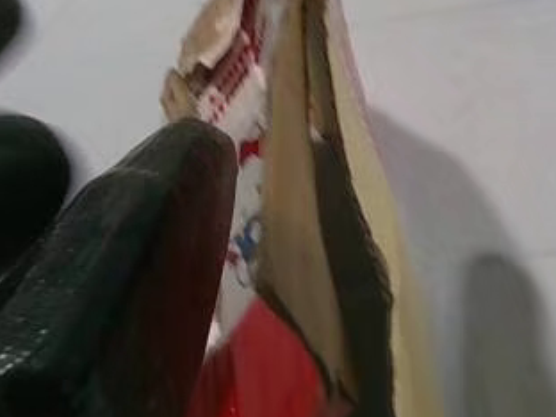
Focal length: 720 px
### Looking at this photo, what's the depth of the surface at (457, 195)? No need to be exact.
18 centimeters

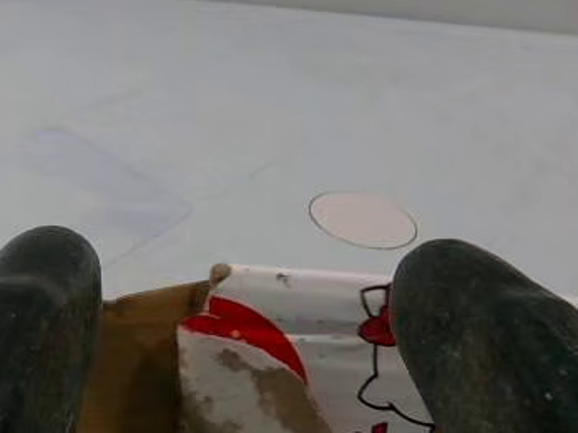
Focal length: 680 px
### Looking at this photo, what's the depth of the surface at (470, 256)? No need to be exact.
10 centimeters

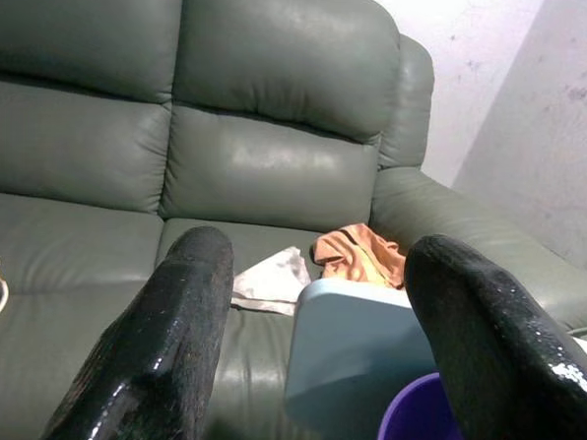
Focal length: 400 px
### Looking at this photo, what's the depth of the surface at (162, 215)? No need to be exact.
91 centimeters

